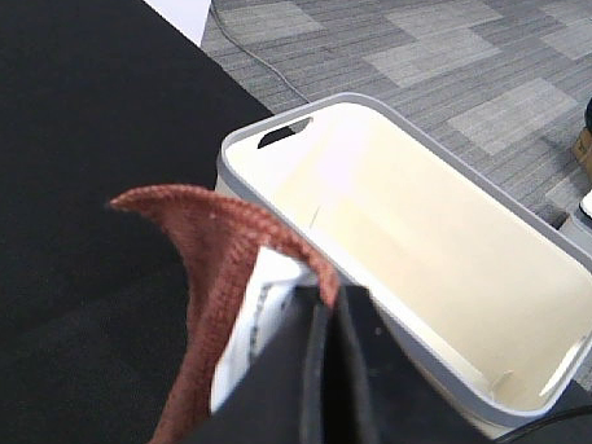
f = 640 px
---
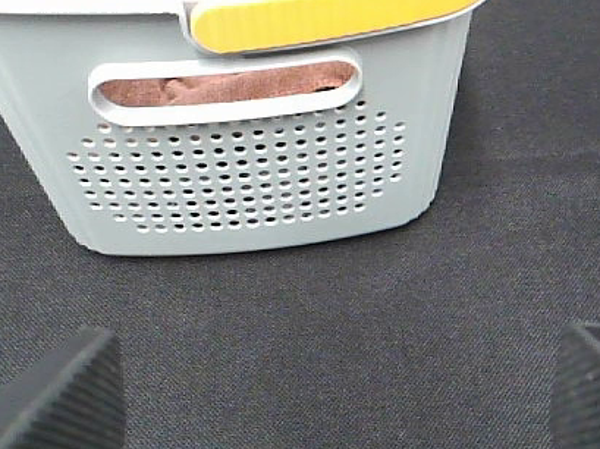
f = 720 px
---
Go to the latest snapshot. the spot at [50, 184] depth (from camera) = 15.1 in
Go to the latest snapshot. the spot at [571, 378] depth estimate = 4.4 in
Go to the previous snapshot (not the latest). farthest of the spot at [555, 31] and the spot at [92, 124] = The spot at [555, 31]
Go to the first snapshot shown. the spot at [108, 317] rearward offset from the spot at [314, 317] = 22.2 in
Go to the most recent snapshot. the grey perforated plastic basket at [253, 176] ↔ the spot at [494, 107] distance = 8.3 in
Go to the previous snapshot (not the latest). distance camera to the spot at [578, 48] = 141.6 in
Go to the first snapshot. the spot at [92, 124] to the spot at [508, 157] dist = 79.4 in
